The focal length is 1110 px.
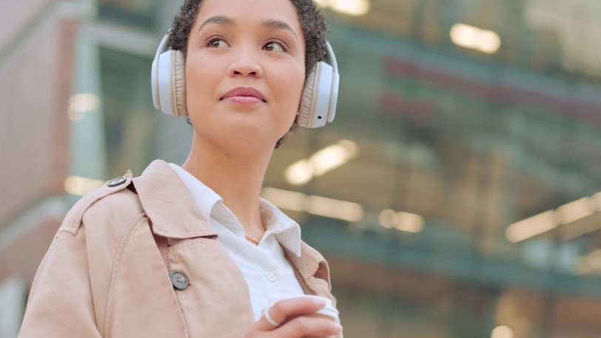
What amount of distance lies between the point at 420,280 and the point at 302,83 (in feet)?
56.4

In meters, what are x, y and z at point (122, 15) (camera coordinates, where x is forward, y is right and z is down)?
(16.93, -2.74, -2.37)

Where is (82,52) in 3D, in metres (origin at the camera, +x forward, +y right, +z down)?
(16.58, -3.30, -1.76)

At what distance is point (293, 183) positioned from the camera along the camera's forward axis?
1759 cm

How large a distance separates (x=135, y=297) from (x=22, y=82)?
1641cm

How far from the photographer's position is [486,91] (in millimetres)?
20245

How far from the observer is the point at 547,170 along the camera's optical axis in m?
20.9

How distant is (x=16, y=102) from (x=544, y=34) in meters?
10.0

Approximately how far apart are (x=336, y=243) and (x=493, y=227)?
11.4ft

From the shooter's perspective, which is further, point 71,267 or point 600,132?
point 600,132

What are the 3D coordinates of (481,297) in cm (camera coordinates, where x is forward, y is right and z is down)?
(1962, 319, 226)

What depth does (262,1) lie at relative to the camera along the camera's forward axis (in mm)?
1956

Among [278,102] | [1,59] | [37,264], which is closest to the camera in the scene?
[278,102]

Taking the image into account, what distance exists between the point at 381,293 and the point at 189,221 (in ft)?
55.6

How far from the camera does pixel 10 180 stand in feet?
57.3

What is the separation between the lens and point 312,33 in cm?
207

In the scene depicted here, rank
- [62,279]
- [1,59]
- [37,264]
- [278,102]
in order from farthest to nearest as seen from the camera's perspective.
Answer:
1. [1,59]
2. [37,264]
3. [278,102]
4. [62,279]

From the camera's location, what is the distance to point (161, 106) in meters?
2.02

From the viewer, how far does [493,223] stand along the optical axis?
65.2ft

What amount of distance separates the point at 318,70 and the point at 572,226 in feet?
64.3

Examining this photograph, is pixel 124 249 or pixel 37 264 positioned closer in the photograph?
pixel 124 249

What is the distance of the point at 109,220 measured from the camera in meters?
1.71
